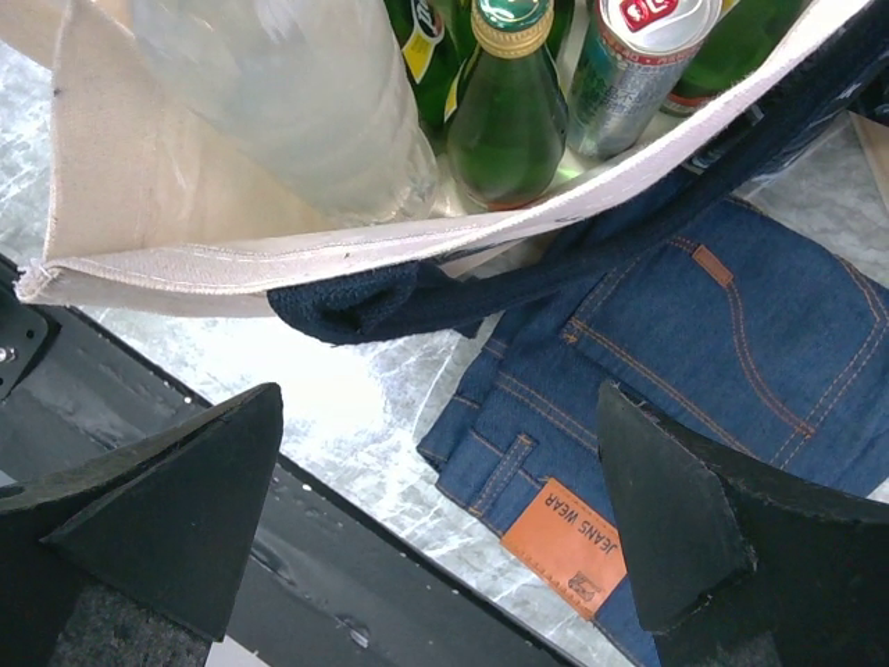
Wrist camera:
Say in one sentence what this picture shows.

A gripper is positioned over a marbled surface with folded blue jeans beside a cream bag full of drink containers.

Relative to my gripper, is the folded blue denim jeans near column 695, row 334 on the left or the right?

Right.

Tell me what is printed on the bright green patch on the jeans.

The patch on the jeans is orange-brown rather than green, and it reads "JEANS WEAR".

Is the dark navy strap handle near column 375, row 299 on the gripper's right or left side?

Left.

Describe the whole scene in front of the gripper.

An open cream fabric bag with a dark navy strap holds green glass bottles, a metal can and a large clear or cloudy bottle. Below it, folded blue jeans lie on a grey marble-patterned surface, with a black beam running across the lower left. Two dark gripper fingers reach in from the left and right edges.

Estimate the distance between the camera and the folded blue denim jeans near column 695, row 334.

12.9 inches.

